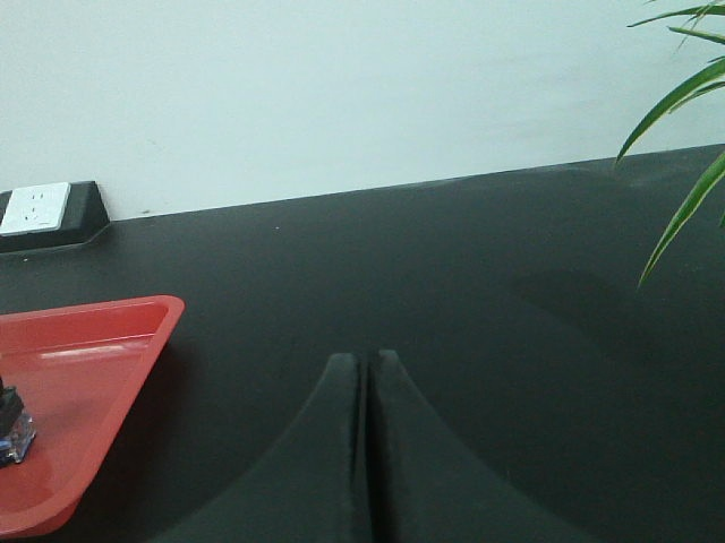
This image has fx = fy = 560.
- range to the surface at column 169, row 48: 77.8 centimeters
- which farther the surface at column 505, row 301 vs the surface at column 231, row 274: the surface at column 231, row 274
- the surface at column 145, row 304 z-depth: 51.9 centimeters
